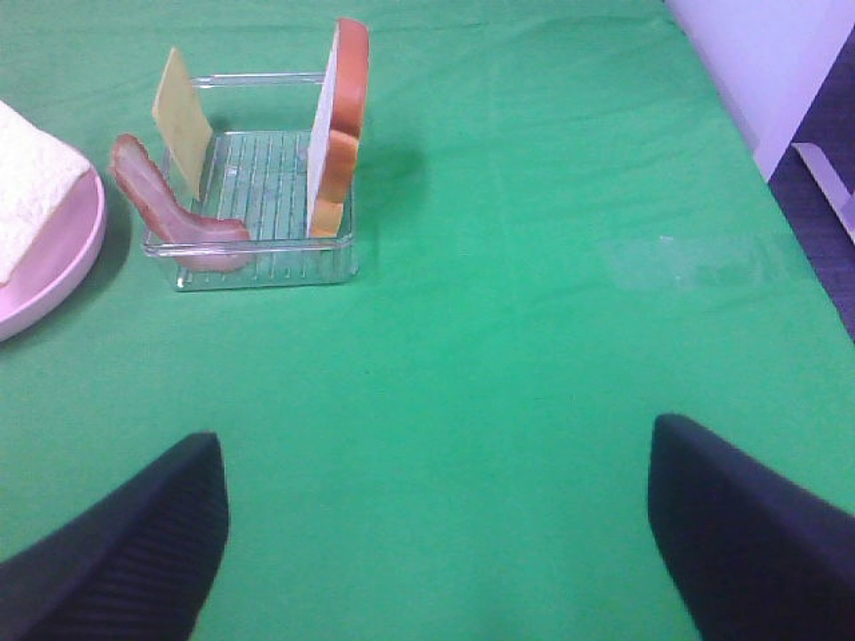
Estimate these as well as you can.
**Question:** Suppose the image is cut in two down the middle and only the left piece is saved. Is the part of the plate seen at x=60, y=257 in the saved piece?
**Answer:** yes

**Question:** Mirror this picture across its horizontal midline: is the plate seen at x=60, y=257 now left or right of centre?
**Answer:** left

